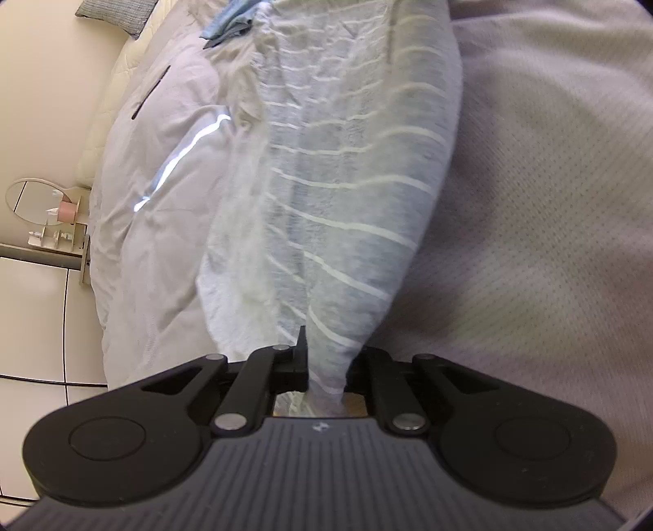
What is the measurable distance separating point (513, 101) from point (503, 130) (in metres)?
0.017

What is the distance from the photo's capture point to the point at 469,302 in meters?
0.105

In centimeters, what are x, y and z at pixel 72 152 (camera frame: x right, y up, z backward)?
(-138.7, 59.8, -118.9)

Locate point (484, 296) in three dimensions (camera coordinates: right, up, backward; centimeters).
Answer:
(6.1, -1.4, -10.1)

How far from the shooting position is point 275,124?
0.660 feet

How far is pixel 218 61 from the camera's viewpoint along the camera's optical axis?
44.5 centimetres

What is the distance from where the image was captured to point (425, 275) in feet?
0.391

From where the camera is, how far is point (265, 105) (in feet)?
0.692

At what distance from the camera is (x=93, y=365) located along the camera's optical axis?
1.483 metres

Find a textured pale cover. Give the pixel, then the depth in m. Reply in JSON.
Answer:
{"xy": [550, 204], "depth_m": 0.088}

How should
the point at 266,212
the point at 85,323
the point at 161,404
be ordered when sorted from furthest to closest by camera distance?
the point at 85,323 > the point at 266,212 > the point at 161,404

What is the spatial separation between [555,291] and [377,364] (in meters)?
0.069

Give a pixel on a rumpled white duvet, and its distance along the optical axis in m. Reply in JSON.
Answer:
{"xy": [155, 244], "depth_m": 0.472}

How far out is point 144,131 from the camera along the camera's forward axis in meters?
0.540

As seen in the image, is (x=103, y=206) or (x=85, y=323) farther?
(x=85, y=323)

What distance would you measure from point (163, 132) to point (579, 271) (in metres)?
0.644

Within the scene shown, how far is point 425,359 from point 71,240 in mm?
2294

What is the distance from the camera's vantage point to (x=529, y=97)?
9.4 centimetres

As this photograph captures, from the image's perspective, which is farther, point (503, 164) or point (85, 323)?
point (85, 323)
